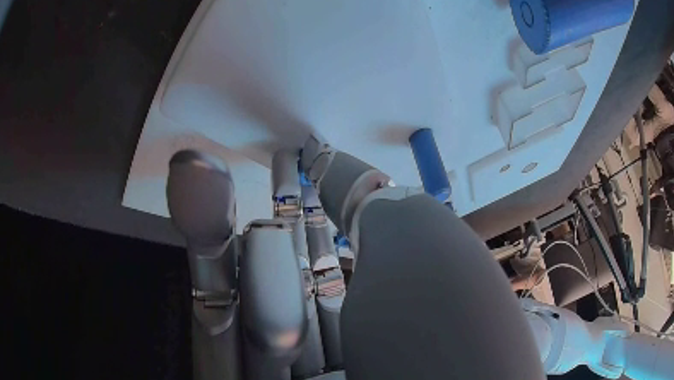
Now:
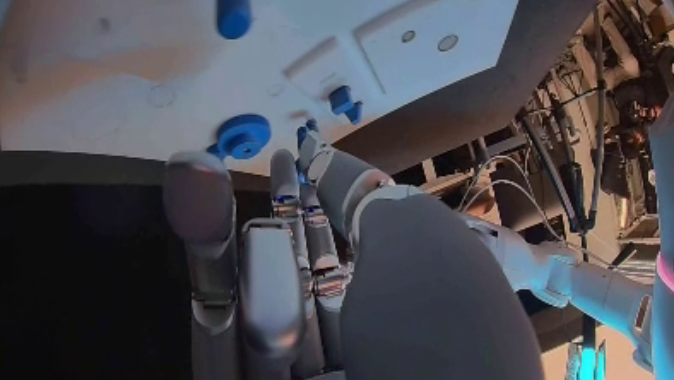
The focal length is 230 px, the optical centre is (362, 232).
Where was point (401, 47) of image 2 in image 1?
[497, 174]
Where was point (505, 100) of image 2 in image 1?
[562, 188]
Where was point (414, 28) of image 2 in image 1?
[511, 162]
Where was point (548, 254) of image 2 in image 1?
[603, 329]
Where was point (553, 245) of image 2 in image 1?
[607, 320]
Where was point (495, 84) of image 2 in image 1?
[555, 180]
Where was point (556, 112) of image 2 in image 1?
[604, 185]
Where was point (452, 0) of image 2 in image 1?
[540, 142]
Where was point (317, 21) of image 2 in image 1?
[448, 164]
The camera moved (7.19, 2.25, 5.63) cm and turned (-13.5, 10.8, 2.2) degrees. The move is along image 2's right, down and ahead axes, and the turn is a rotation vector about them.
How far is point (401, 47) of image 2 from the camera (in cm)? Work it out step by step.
In image 1: (497, 174)
Lens distortion: too large to triangulate
Depth ≈ 18.6 cm
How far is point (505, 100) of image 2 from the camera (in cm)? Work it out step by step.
In image 1: (562, 188)
Lens distortion: too large to triangulate
Depth ≈ 40.0 cm
